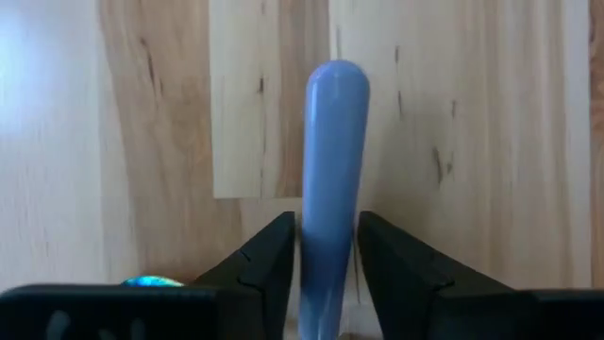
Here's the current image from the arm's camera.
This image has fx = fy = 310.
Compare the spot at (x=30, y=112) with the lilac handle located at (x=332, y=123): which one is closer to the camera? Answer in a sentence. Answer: Weighing the spot at (x=30, y=112) against the lilac handle located at (x=332, y=123) for camera distance, the nearer is the lilac handle located at (x=332, y=123).
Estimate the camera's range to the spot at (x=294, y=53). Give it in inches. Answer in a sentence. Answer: In camera coordinates, the spot at (x=294, y=53) has a depth of 4.1 in.
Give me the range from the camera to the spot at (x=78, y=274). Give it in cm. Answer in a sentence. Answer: The z-distance from the camera to the spot at (x=78, y=274) is 11.2 cm.
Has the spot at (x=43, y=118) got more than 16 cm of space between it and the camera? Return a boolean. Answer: false
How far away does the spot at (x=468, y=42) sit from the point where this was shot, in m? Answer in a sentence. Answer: Along the camera's viewing axis, the spot at (x=468, y=42) is 0.099 m out.
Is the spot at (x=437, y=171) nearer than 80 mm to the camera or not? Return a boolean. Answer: false
